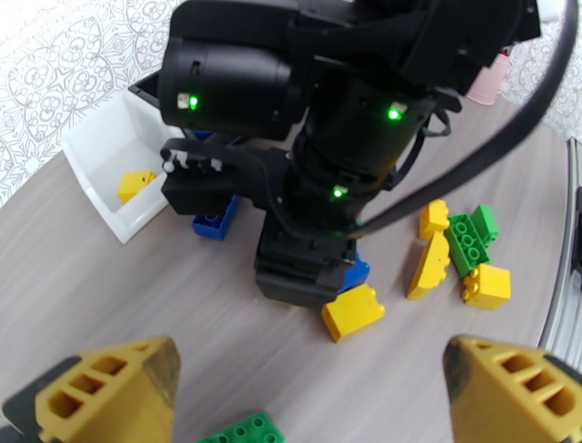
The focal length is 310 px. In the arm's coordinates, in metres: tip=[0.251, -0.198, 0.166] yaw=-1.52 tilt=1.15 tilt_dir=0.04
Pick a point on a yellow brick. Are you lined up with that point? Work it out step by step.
Yellow brick: pixel (487, 283)
Where the gripper would land, going straight down: (299, 395)
Error right in the image ≈ 0.176 m
Error up in the image ≈ 0.080 m
Image right, in the arm's axes = (cos(yaw), sin(yaw)) = (cos(-1.52), sin(-1.52)) = (0.051, -0.999)
Image up, in the arm's axes = (-sin(yaw), cos(yaw)) = (0.999, 0.051)
Move = error right · image right + error up · image up = 0.176 · (0.051, -0.999) + 0.080 · (0.999, 0.051) = (0.089, -0.172) m
Goal = tip + move = (0.251, -0.198) + (0.089, -0.172) = (0.340, -0.370) m
Length of the move = √(0.089² + (-0.172)²) = 0.194 m
Lined up (within 0.02 m)? 0.194 ≥ 0.02, so no
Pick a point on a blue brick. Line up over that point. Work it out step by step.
Blue brick: pixel (354, 277)
Where the gripper would land, going straight down: (299, 395)
Error right in the image ≈ 0.044 m
Error up in the image ≈ 0.093 m
Image right, in the arm's axes = (cos(yaw), sin(yaw)) = (cos(-1.52), sin(-1.52)) = (0.051, -0.999)
Image up, in the arm's axes = (-sin(yaw), cos(yaw)) = (0.999, 0.051)
Move = error right · image right + error up · image up = 0.044 · (0.051, -0.999) + 0.093 · (0.999, 0.051) = (0.095, -0.039) m
Goal = tip + move = (0.251, -0.198) + (0.095, -0.039) = (0.346, -0.237) m
Length of the move = √(0.095² + (-0.039)²) = 0.103 m
Lined up to begin with (within 0.02 m)? 0.103 ≥ 0.02, so no
